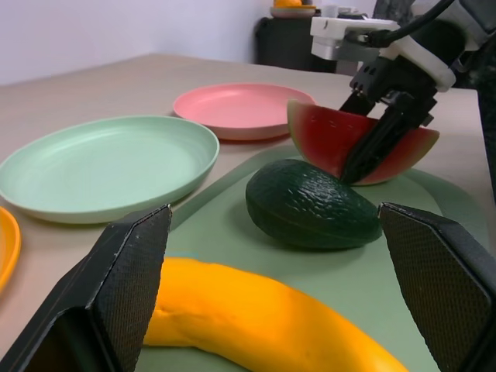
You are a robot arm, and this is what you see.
For an arm entering from the right edge of the camera's view, which of the watermelon seen at (x=328, y=124) or the curved yellow toy banana seen at (x=240, y=315) is first in line?
=> The watermelon
If a gradient fades the image to black at its bottom edge, which of the watermelon seen at (x=328, y=124) or the curved yellow toy banana seen at (x=240, y=315) would be dimmed more?
=> The curved yellow toy banana
Imagine a barrier running down the left edge of the frame. Which would be nearer to it sideways, the curved yellow toy banana seen at (x=240, y=315) or the watermelon seen at (x=328, y=124)?
=> The curved yellow toy banana
